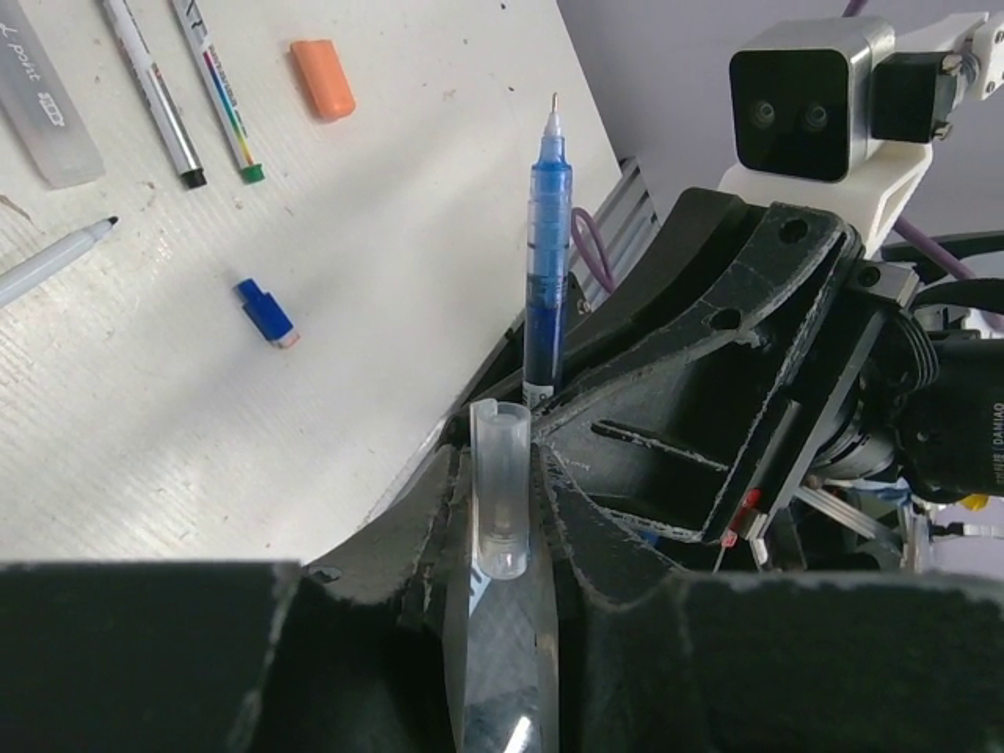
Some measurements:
Is the orange cap's width under 4cm? Answer yes or no.
Yes.
Determine the distance from the blue pen at (549, 231) to the orange cap at (319, 63). Give it in centimetres.
27.5cm
